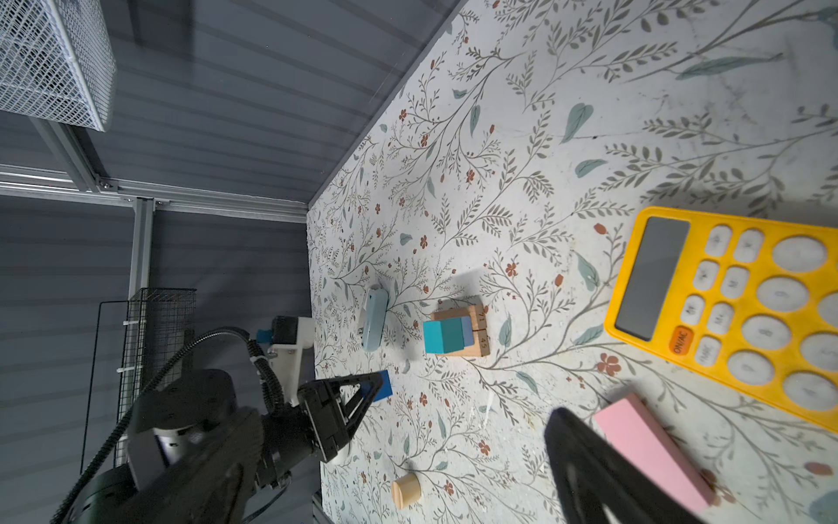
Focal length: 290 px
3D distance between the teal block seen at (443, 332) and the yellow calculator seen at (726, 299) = 19.4 cm.
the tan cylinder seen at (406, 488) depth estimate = 39.4 cm.
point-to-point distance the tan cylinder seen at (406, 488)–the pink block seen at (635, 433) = 31.0 cm.
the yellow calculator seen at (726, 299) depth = 16.2 cm.
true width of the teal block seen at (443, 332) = 3.9 cm.
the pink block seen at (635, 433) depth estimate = 19.4 cm.
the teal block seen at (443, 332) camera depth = 28.8 cm.
